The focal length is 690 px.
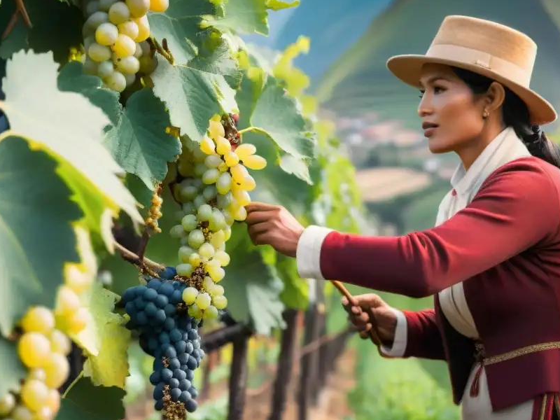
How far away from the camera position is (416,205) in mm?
12725

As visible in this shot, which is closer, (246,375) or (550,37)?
(246,375)

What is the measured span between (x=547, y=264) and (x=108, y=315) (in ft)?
2.94

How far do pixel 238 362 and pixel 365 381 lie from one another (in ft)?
13.9

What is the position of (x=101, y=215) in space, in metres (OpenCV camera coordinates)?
(-0.16, 0.00, 0.62)

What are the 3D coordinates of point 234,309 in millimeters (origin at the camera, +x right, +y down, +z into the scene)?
(-110, 240, 1683)

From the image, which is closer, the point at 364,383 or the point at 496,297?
the point at 496,297

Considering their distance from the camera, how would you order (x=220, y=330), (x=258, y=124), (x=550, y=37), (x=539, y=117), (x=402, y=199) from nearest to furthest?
1. (x=258, y=124)
2. (x=539, y=117)
3. (x=220, y=330)
4. (x=402, y=199)
5. (x=550, y=37)

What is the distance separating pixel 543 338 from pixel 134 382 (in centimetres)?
471

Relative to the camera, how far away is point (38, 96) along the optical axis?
666 mm

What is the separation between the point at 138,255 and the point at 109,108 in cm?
33

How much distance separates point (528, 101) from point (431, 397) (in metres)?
4.07

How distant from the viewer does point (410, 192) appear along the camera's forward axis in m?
13.0

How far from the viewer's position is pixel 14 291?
1.83ft

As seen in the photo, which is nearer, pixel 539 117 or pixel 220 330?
pixel 539 117

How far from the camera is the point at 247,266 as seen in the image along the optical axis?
1.66 m

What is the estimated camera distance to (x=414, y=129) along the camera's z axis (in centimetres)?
1348

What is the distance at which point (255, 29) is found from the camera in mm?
1095

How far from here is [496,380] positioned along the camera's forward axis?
1.43m

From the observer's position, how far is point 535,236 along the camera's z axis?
1350 mm

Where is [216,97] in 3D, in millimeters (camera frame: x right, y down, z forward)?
(-92, -162, 992)

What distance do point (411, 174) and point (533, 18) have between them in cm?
639

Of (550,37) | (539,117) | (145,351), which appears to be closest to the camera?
(145,351)
